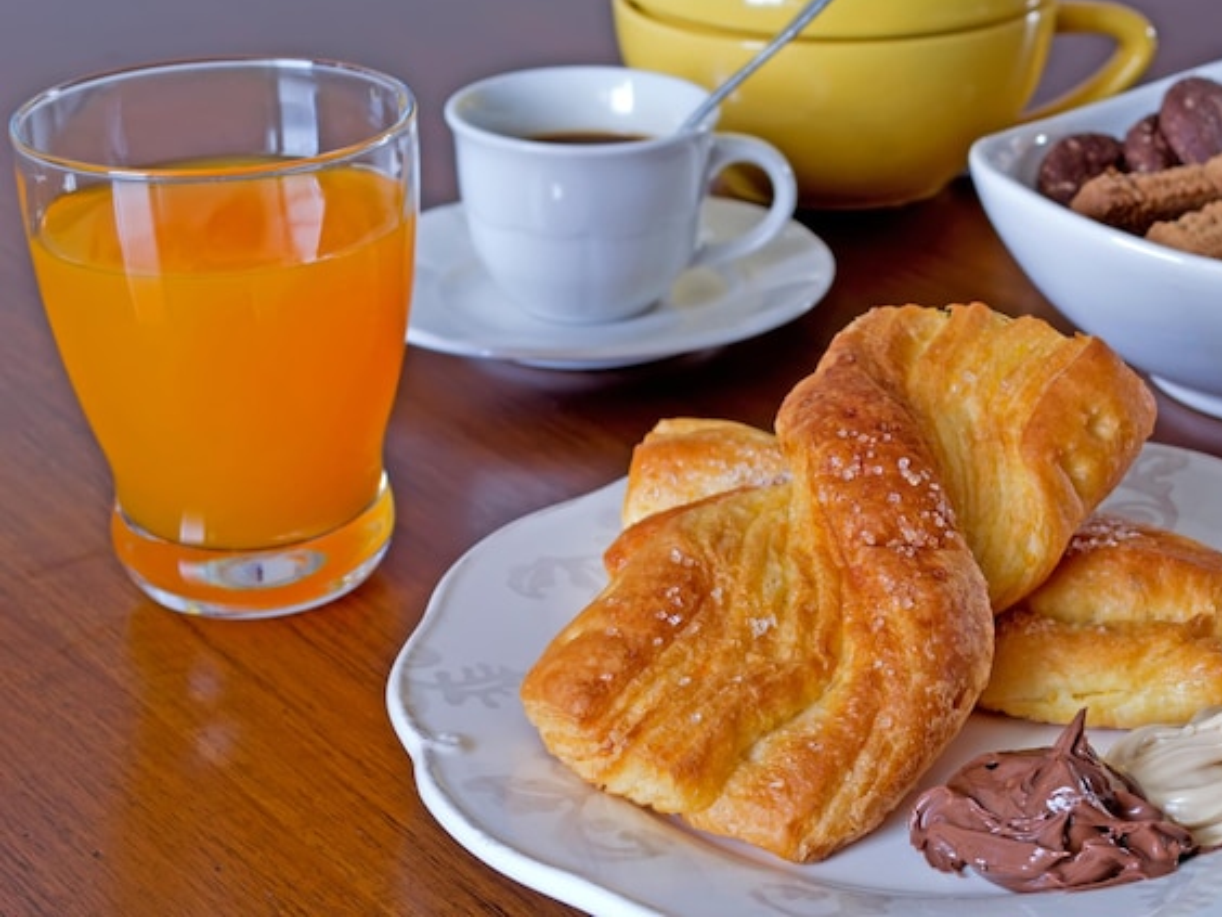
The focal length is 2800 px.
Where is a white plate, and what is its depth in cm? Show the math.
Pixel: (618, 343)
Opposite edges: (410, 313), (830, 282)
Size in the image = sqrt((830 - 410)^2 + (313 - 282)^2) = 421 px
Actual size ≈ 10.6 cm
Depth = focal length * actual size / size in the image = 2800 * 10.6 / 421 = 70.5 cm
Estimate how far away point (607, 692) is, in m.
0.512
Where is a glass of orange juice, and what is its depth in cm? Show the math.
Pixel: (232, 311)
Opposite edges: (202, 63), (267, 614)
Size in the image = sqrt((267 - 202)^2 + (614 - 63)^2) = 555 px
Actual size ≈ 11.4 cm
Depth = focal length * actual size / size in the image = 2800 * 11.4 / 555 = 57.5 cm
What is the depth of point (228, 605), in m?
0.582
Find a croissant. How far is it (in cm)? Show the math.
Pixel: (833, 575)
Opposite edges: (603, 788), (1093, 341)
Size in the image = sqrt((1093 - 603)^2 + (788 - 341)^2) = 663 px
Actual size ≈ 12.5 cm
Depth = focal length * actual size / size in the image = 2800 * 12.5 / 663 = 52.8 cm
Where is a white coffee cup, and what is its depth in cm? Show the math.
Pixel: (596, 187)
Opposite edges: (458, 165), (791, 213)
Size in the image = sqrt((791 - 458)^2 + (213 - 165)^2) = 336 px
Actual size ≈ 8.4 cm
Depth = focal length * actual size / size in the image = 2800 * 8.4 / 336 = 70.0 cm
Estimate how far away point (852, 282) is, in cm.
74.1
